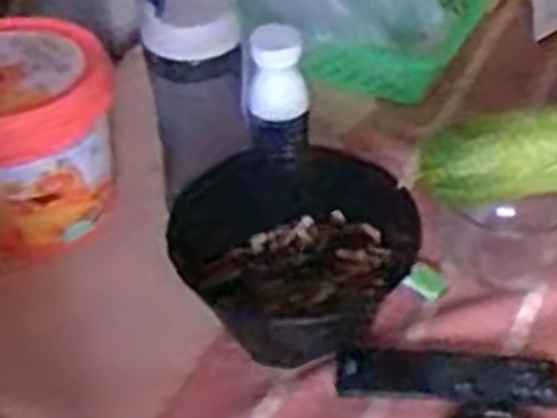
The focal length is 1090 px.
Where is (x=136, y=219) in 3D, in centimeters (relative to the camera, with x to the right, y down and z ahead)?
(-10.8, 0.8, 85.5)

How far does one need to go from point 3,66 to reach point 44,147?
2.93 inches

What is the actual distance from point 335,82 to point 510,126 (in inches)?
9.40

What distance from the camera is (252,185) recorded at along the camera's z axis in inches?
30.50

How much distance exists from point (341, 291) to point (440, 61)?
11.79 inches

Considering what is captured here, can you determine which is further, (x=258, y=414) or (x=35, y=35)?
(x=35, y=35)

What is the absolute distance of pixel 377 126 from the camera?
0.934m

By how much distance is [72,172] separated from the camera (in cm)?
77.2

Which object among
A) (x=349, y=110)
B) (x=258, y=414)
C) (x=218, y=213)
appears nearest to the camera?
(x=258, y=414)

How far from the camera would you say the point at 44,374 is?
811 millimetres

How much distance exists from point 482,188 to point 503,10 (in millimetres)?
366

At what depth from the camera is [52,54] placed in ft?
2.570

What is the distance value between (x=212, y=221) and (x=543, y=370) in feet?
0.826

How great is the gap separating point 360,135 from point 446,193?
227mm

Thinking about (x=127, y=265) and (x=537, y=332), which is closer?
(x=537, y=332)

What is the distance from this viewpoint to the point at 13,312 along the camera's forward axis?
2.680 feet

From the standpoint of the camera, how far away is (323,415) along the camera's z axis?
2.277 feet

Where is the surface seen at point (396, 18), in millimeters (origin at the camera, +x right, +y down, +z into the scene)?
(107, -173, 978)

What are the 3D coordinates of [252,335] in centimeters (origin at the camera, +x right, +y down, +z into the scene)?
(-1.7, 8.5, 73.9)

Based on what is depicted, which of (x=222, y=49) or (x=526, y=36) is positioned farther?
(x=526, y=36)

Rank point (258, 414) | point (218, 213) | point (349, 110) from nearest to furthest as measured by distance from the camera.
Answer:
point (258, 414)
point (218, 213)
point (349, 110)

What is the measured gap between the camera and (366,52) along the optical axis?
89.3 cm

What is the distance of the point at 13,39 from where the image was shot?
0.800 meters
